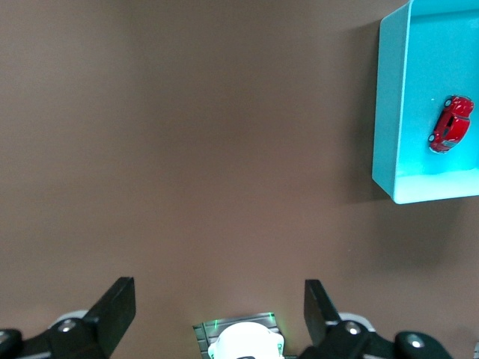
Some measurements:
Would the red beetle toy survive a crop that discards the right half of the image?
Options: no | yes
no
In an upside-down mirrored copy of this picture, flipped only top to bottom, which half holds the blue box seen at <428, 63>: right or left?
Options: right | left
right
I want a half-size crop that excludes the blue box seen at <428, 63>. Which half do I discard, left or right?
Options: left | right
right
